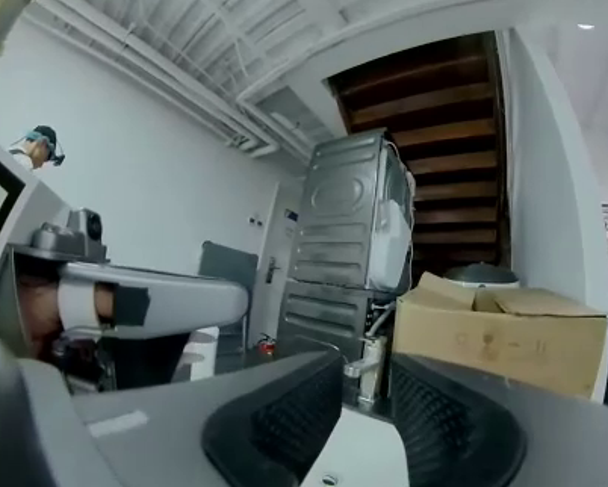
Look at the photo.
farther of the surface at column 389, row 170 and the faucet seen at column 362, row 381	the surface at column 389, row 170
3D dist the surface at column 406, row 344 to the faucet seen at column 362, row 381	15 cm
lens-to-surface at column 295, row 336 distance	110 cm
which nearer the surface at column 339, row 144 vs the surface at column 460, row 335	the surface at column 460, row 335
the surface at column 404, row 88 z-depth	141 cm
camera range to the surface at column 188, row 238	225 cm
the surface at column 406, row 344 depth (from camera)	51 cm
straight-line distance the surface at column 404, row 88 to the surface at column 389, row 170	91 cm
